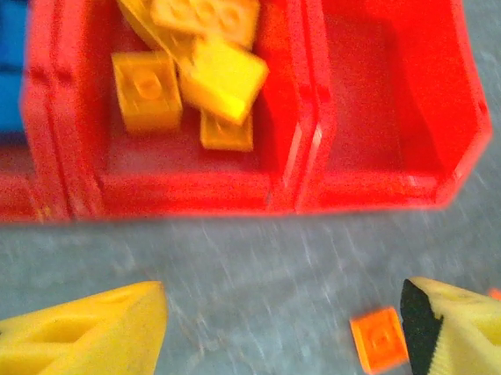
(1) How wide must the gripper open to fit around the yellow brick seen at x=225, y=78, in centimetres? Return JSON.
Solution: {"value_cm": 3.9}
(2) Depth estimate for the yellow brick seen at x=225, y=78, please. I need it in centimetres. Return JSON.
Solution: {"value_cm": 19.3}
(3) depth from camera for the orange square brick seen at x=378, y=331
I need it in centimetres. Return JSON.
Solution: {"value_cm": 23.2}
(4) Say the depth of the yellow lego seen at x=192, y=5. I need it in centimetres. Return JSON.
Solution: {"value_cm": 21.7}
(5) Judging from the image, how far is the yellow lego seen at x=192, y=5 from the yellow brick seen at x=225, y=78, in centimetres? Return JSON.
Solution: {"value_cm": 6.3}
